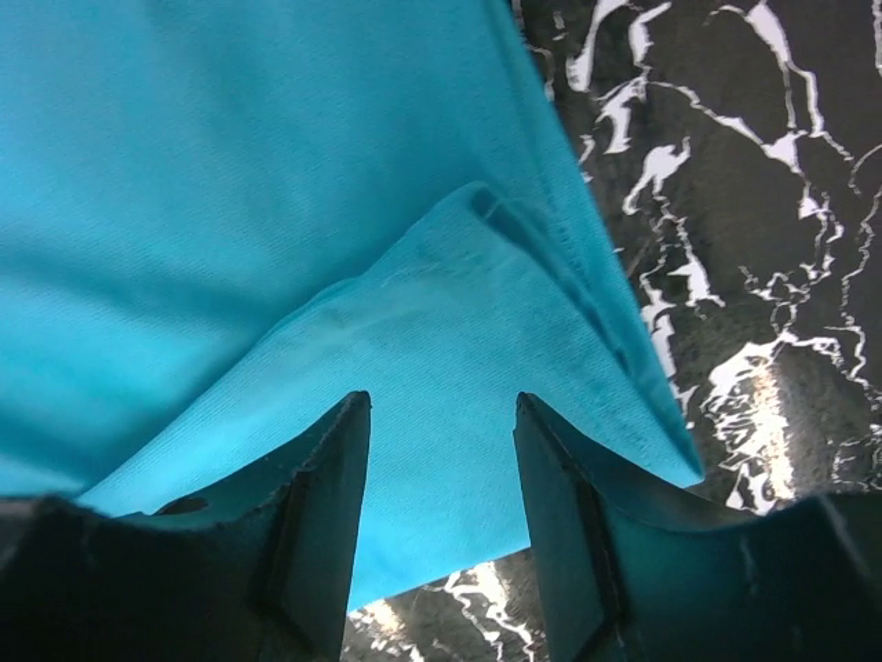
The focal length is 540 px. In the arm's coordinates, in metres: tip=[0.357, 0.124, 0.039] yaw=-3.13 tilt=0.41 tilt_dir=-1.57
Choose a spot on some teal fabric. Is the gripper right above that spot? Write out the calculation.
Teal fabric: at (277, 206)
Spot straight below the gripper: (440, 360)
Gap right in the image ≈ -0.044 m
Gap up in the image ≈ 0.050 m
Image right, in the arm's axes = (cos(yaw), sin(yaw)) = (cos(-3.13), sin(-3.13)) = (-1.000, -0.012)
Image up, in the arm's axes = (-sin(yaw), cos(yaw)) = (0.012, -1.000)
Move = gap right × image right + gap up × image up = -0.044 × (-1.000, -0.012) + 0.050 × (0.012, -1.000) = (0.045, -0.049) m
Target = tip + move = (0.357, 0.124) + (0.045, -0.049) = (0.402, 0.075) m
Length of the move = √(0.045² + (-0.049)²) = 0.067 m
Lined up (within 0.02 m)? 0.067 ≥ 0.02, so no
